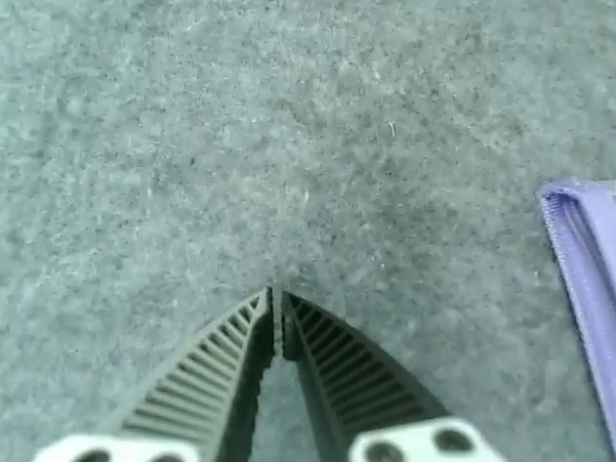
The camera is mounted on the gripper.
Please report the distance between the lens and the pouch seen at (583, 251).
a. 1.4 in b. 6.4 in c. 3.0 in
b.

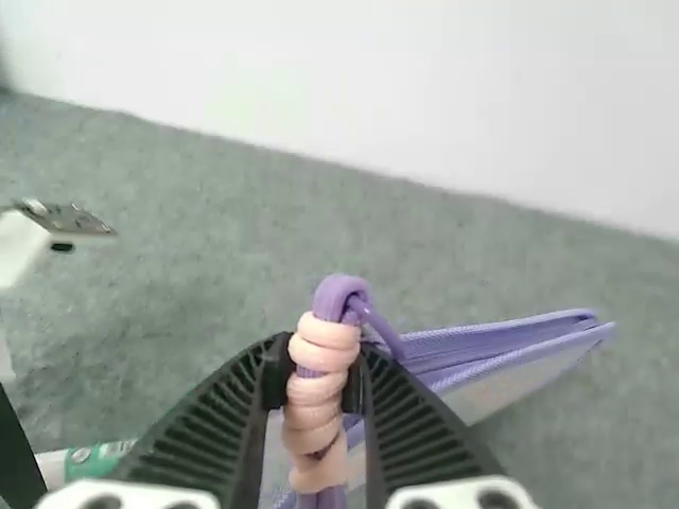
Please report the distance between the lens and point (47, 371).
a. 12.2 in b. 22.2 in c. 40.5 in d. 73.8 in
a.

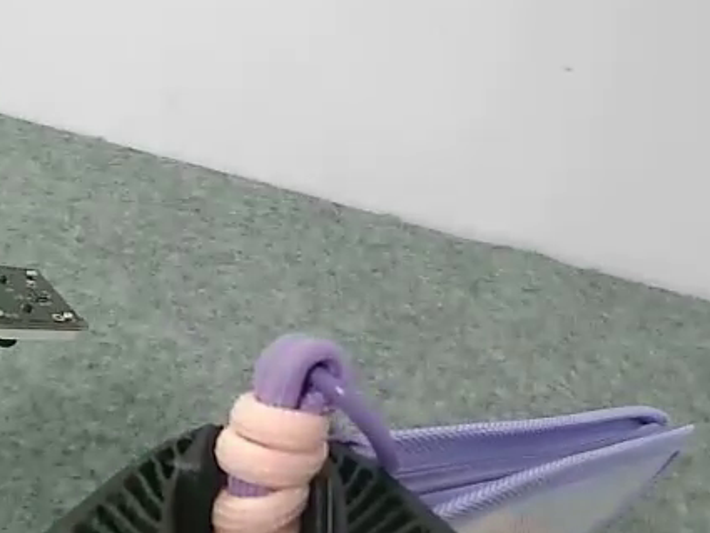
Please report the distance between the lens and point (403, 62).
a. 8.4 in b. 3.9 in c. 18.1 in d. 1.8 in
c.

